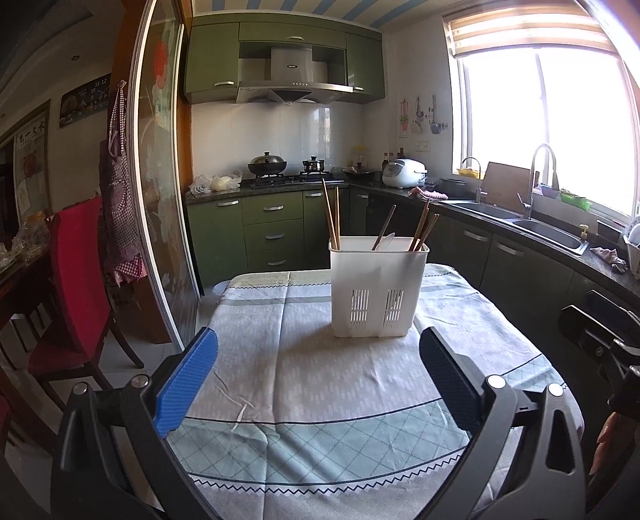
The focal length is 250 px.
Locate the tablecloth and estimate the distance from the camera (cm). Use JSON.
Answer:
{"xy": [320, 384], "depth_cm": 31.3}

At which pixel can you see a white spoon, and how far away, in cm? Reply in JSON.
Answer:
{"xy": [385, 241], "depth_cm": 38.7}

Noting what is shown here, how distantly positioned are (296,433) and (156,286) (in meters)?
0.846

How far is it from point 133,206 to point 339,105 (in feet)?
7.337

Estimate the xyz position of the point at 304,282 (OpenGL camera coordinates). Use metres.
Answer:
(-0.033, -0.048, -0.586)

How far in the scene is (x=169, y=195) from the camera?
3.932 ft

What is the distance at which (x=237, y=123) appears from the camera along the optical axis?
1.914m

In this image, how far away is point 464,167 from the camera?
4.953 feet

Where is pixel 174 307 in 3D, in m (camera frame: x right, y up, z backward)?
(-0.698, -0.220, -1.039)

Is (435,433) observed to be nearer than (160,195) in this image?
Yes

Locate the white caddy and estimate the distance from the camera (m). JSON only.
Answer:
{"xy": [378, 289], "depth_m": 0.357}

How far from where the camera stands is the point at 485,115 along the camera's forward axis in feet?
3.995

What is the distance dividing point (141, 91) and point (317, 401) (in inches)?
46.44

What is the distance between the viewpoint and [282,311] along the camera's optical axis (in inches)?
18.79

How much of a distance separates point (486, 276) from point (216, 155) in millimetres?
2229

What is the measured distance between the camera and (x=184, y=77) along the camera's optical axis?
1.286 metres

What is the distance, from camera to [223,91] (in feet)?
4.953

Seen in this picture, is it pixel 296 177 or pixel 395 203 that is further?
pixel 296 177

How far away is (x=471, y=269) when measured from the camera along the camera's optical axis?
975mm

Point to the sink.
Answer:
[548, 232]

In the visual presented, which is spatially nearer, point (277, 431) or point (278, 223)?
point (277, 431)
